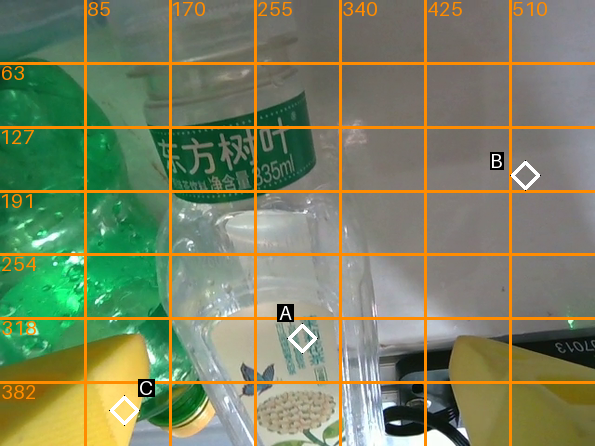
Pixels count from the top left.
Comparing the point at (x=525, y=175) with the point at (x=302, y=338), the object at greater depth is the point at (x=525, y=175).
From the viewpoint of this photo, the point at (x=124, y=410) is 8.3 centimeters away.
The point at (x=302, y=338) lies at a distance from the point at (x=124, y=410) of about 4.4 centimeters.
